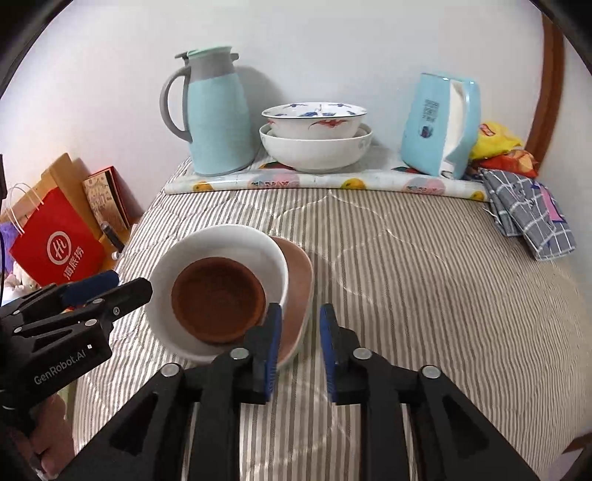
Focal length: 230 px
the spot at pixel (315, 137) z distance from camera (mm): 300
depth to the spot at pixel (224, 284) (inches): 6.9
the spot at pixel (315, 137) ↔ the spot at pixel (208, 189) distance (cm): 19.4
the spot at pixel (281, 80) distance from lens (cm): 36.4
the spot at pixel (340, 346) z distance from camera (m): 0.081
